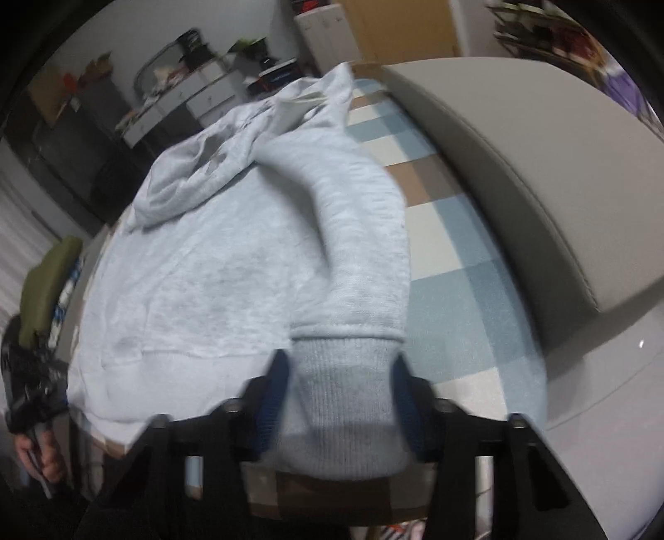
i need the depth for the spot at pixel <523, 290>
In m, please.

Depth: 0.132m.

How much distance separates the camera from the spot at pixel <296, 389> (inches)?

Close to 4.5in.

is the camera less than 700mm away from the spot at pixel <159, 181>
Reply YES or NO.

YES

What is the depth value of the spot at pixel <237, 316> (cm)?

It's about 17.5cm away.

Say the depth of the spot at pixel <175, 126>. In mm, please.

Looks like 1298mm.

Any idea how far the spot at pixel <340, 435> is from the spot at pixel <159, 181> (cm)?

Close to 38.8cm.

